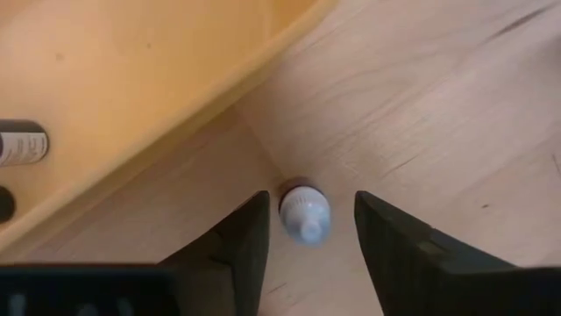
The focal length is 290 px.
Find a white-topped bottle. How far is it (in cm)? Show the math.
Position in the image: (304, 210)
Endpoints: (305, 186), (305, 244)
Span in pixels = 244 - 186 = 58 px
True span ≈ 2.3 cm
Distance = focal length × true span / span in pixels = 290 × 2.3 / 58 = 11.5 cm
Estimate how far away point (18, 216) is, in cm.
12.6
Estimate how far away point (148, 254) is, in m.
0.130
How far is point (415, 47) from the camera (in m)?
0.123
